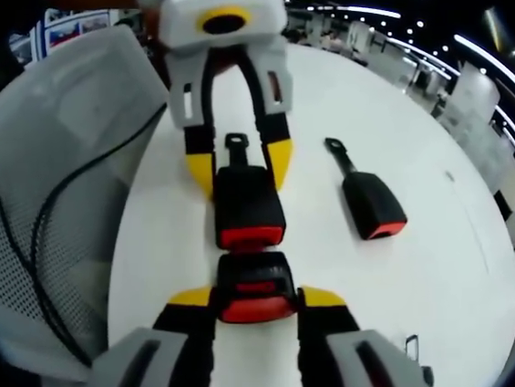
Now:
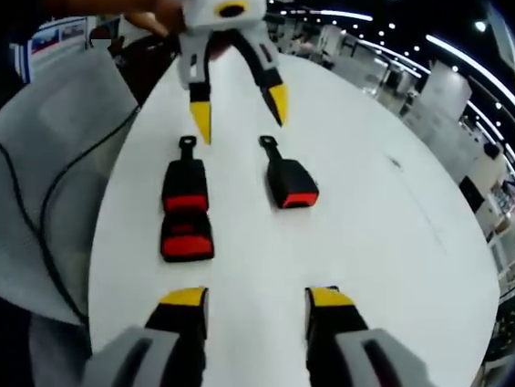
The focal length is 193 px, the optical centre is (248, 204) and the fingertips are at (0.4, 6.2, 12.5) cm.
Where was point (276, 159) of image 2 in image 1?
[351, 171]
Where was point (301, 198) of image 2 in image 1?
[389, 228]
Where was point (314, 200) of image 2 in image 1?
[400, 229]
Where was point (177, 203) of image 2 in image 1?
[238, 237]
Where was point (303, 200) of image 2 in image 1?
[390, 230]
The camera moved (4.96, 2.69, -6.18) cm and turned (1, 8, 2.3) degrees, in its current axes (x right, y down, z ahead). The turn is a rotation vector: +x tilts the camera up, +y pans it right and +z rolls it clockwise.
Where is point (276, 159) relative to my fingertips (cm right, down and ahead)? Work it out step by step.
Same point in image 1: (351, 171)
Lens distortion: too large to triangulate
Depth by eye ≈ 26.5 cm
Right of the camera = (x - centre x) × depth / focal length = (276 - 248) × 26.5 / 193 = 3.8 cm
Down from the camera = (y - centre y) × depth / focal length = (159 - 204) × 26.5 / 193 = -6.2 cm
From the fingertips = (right, down, depth) - fingertips = (3.8, -6.2, 26.5) - (0.4, 6.2, 12.5) = (3.4, -12.4, 14.0) cm
If I closed now, would that point be between the fingertips? no
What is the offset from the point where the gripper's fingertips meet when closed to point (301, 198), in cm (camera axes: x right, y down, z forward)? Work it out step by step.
Same point in image 1: (389, 228)
Lens distortion: too large to triangulate
Depth by eye ≈ 22.7 cm
Right of the camera = (x - centre x) × depth / focal length = (301 - 248) × 22.7 / 193 = 6.2 cm
Down from the camera = (y - centre y) × depth / focal length = (198 - 204) × 22.7 / 193 = -0.7 cm
From the fingertips = (right, down, depth) - fingertips = (6.2, -0.7, 22.7) - (0.4, 6.2, 12.5) = (5.8, -6.9, 10.2) cm
If I closed now, would that point be between the fingertips? no
